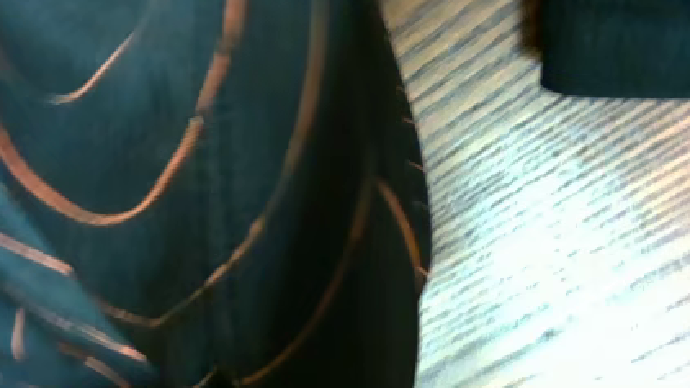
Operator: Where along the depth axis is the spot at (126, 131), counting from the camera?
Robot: 12.9 cm
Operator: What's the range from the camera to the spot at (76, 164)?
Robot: 13.3 cm
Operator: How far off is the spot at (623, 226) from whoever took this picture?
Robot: 12.9 cm
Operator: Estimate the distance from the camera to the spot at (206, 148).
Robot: 12.8 cm
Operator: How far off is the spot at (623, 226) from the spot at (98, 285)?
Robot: 13.9 cm
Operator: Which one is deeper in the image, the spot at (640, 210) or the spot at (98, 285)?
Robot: the spot at (98, 285)
